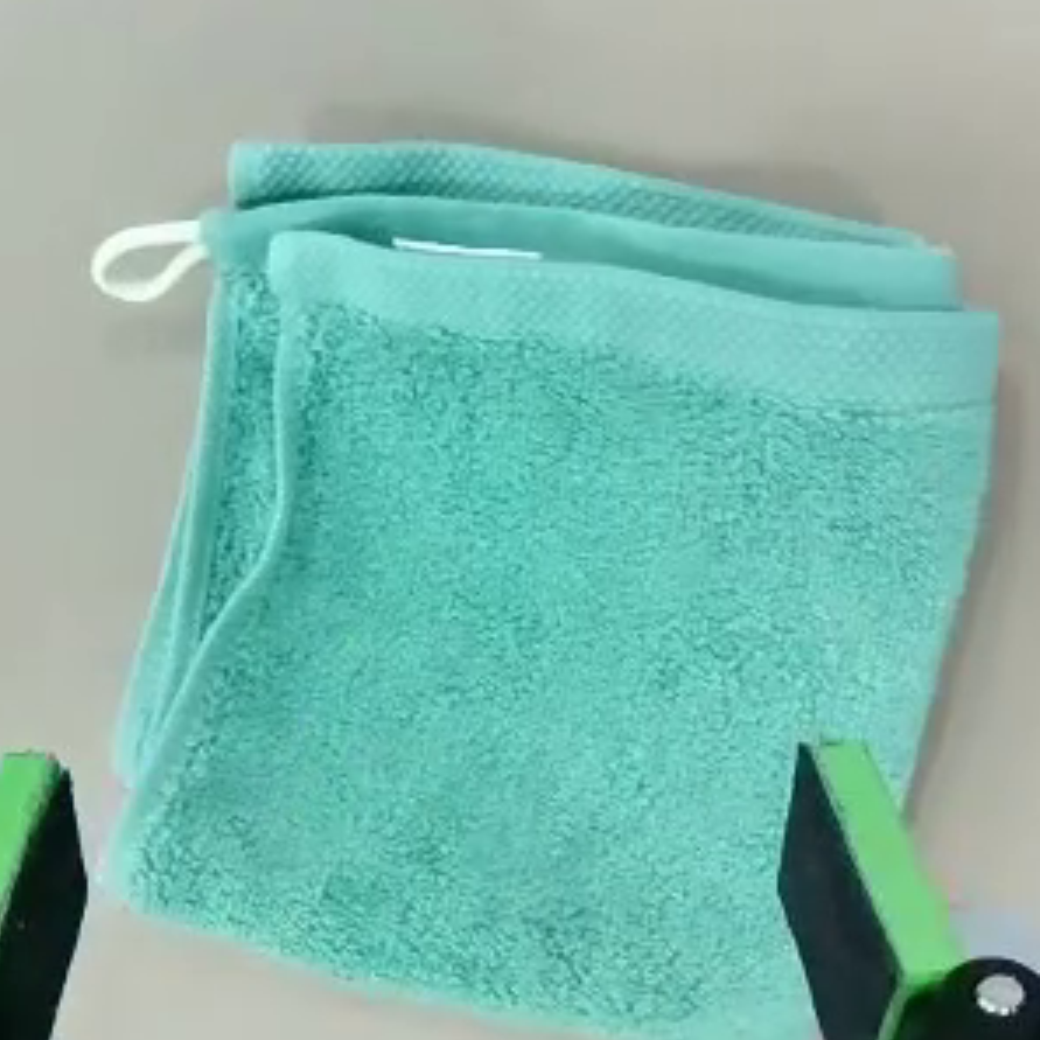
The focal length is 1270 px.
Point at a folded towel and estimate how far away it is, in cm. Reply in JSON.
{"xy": [565, 583], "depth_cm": 26.0}
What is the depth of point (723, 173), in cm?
26.9
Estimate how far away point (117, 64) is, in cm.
32.6
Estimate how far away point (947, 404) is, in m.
0.219
